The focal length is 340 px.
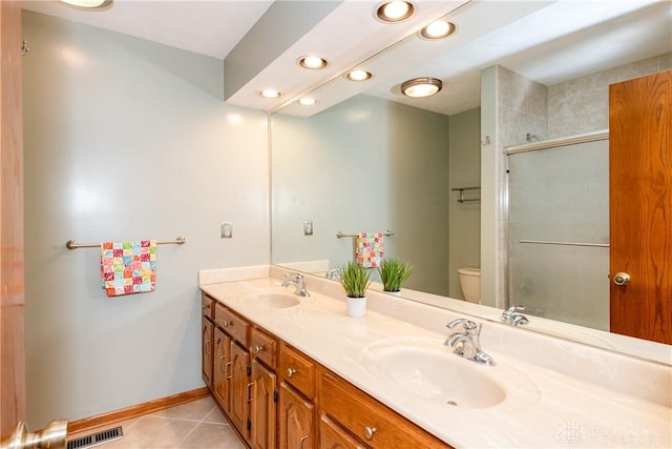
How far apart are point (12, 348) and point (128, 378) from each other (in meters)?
1.95

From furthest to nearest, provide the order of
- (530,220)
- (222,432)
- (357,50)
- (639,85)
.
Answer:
(222,432), (357,50), (530,220), (639,85)

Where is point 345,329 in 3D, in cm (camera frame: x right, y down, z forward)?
(4, 44, 143)

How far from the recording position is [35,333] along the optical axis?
191cm

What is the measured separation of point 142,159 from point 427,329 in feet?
6.61

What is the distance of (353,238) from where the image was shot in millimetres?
2154

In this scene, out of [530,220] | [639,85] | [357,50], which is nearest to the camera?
[639,85]

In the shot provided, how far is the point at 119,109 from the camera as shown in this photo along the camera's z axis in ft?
7.03

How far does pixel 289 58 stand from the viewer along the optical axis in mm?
1787

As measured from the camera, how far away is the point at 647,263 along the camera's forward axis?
99 centimetres

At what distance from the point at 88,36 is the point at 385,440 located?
2.61m

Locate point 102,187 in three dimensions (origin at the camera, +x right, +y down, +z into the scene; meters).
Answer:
(-1.43, -0.23, 2.09)

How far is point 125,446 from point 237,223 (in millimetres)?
1480

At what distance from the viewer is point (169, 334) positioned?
2324mm

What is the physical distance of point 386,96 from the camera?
1962 millimetres

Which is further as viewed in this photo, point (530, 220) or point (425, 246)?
point (425, 246)

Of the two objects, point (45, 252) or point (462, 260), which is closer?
point (462, 260)

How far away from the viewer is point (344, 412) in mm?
1033

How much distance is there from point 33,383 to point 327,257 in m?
1.82

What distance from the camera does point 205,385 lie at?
2453 millimetres

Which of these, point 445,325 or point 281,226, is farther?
point 281,226

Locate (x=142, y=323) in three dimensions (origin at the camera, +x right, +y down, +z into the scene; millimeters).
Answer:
(-1266, 645, 2229)

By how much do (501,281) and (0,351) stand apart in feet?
4.83
